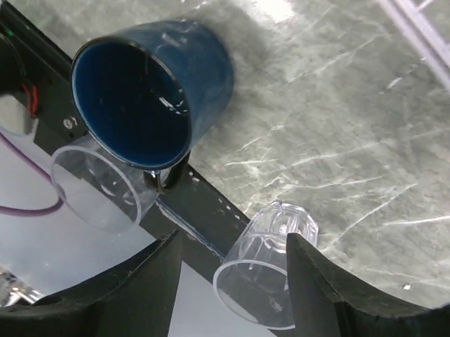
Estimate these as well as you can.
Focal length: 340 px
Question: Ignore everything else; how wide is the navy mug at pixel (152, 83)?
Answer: 8.9 centimeters

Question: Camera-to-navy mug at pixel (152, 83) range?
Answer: 28.4 centimeters

